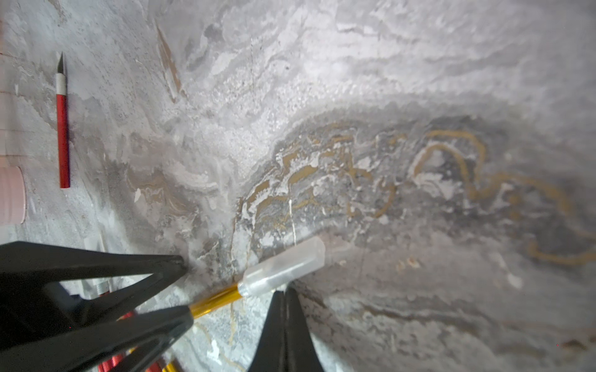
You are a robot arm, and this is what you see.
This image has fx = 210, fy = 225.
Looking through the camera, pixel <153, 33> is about 14.7 centimetres away.
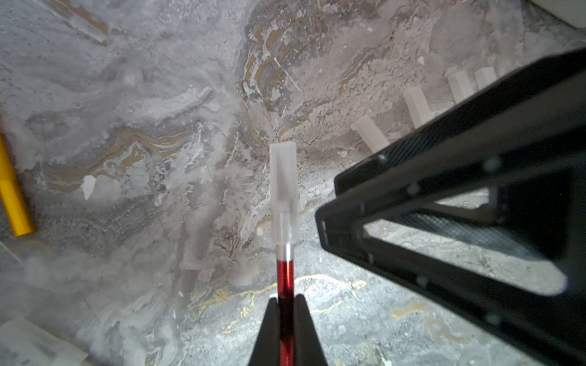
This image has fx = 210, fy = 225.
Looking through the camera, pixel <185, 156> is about 12.7 centimetres away.
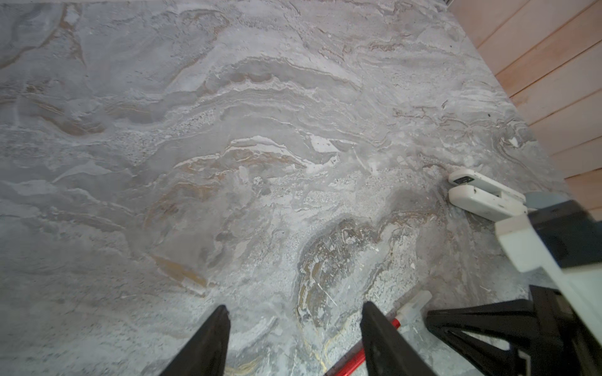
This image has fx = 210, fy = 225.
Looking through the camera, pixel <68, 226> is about 16.0 centimetres away.
